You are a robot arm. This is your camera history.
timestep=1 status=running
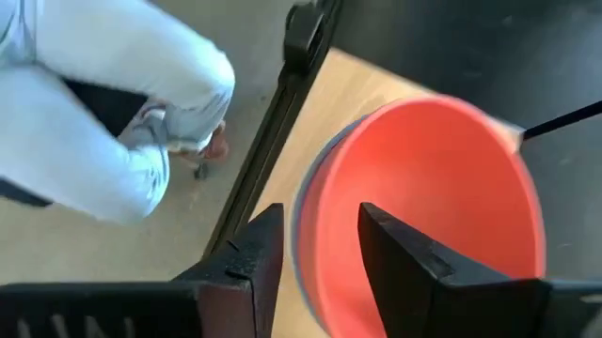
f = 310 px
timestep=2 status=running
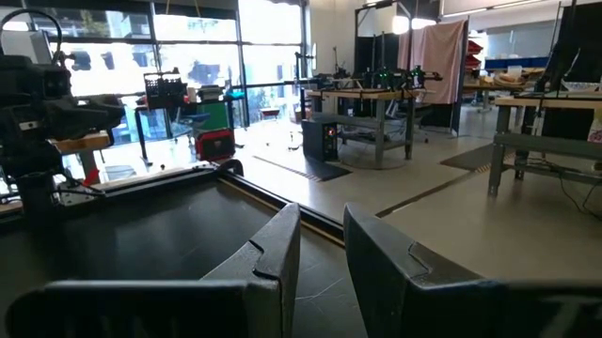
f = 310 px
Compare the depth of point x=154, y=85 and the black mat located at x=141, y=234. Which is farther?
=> point x=154, y=85
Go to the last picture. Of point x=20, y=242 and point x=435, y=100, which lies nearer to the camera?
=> point x=20, y=242
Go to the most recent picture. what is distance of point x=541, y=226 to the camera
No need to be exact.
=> ~2.07 m
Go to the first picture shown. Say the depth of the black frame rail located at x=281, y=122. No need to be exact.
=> ~0.32 m
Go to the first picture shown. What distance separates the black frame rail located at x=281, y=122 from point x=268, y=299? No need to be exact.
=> ~0.25 m
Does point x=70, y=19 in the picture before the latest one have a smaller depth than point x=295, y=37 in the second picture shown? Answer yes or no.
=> yes
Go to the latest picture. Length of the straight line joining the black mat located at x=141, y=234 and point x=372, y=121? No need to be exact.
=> ~3.11 m
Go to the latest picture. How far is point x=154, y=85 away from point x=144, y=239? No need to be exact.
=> ~3.67 m
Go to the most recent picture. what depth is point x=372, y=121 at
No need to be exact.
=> ~3.38 m
